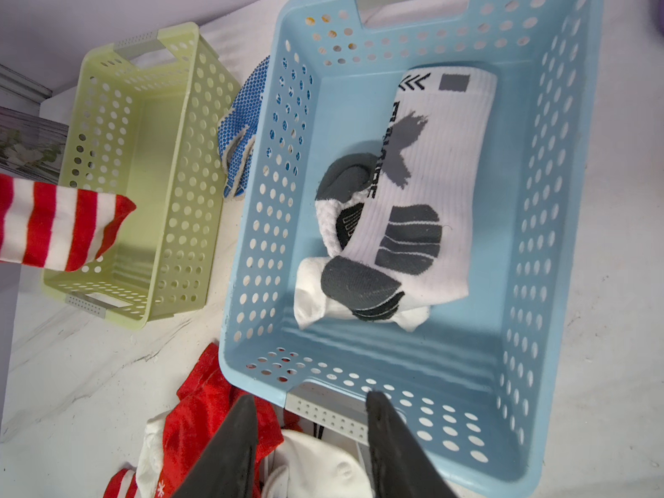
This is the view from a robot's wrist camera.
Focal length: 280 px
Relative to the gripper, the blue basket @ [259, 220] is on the left.
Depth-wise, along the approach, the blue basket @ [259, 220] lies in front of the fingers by 166 mm.
